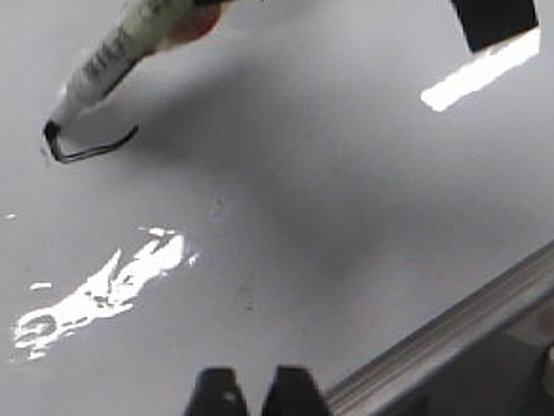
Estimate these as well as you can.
- Please tell me the depth of the point at (313, 170) as seen from the camera. Reply in plain English.
- Along the camera's viewing axis, the point at (313, 170) is 377 millimetres out.
- What depth would a depth sensor at the camera report for the point at (380, 21)? Reply in plain English.
- The point at (380, 21) is at a depth of 406 millimetres.
- Camera-to-point at (513, 154) range? Reply in plain English.
- In camera coordinates, the point at (513, 154) has a depth of 428 millimetres.
- Depth estimate for the point at (202, 90), please. Reply in plain English.
- The camera's distance to the point at (202, 90) comes out to 359 millimetres.
- The point at (513, 154) is how far from the point at (380, 21)? Reply in plain English.
- From the point at (380, 21) to the point at (513, 154) it is 87 millimetres.
- Tell me how far it is between the point at (395, 211) and the point at (342, 114). Reply in plain English.
- Taking depth into account, the point at (395, 211) and the point at (342, 114) are 46 millimetres apart.
- what is distance of the point at (376, 152) to the camera
Reply in plain English.
- The distance from the camera to the point at (376, 152) is 393 millimetres.
- The point at (313, 170) from the point at (202, 90), distance? Reply in plain English.
- The estimated distance from the point at (202, 90) to the point at (313, 170) is 56 millimetres.
